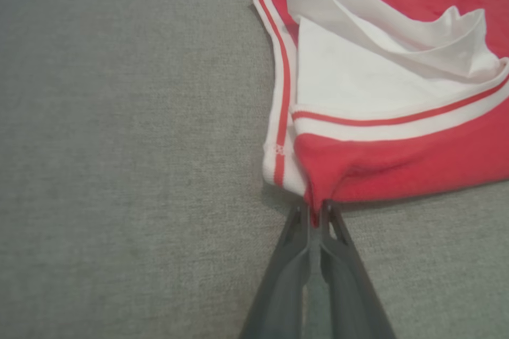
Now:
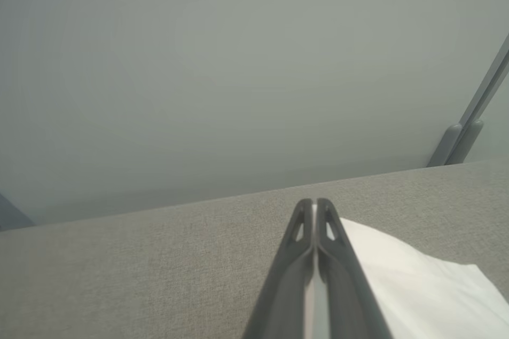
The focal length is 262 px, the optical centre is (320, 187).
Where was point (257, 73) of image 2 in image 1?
out of view
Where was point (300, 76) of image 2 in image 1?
out of view
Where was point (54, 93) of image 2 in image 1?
out of view
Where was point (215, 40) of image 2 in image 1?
out of view
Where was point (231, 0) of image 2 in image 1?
out of view
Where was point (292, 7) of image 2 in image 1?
out of view
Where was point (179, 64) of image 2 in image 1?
out of view
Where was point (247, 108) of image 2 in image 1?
out of view
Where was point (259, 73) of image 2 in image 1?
out of view
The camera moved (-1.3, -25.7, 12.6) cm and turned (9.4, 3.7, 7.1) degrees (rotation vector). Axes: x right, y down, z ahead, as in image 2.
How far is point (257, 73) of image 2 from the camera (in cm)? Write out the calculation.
Match in image 1: out of view, so can't triangulate
Depth by eye ~ 33.4 cm
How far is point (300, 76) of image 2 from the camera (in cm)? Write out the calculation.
Match in image 1: out of view, so can't triangulate
Depth by eye ~ 35.2 cm
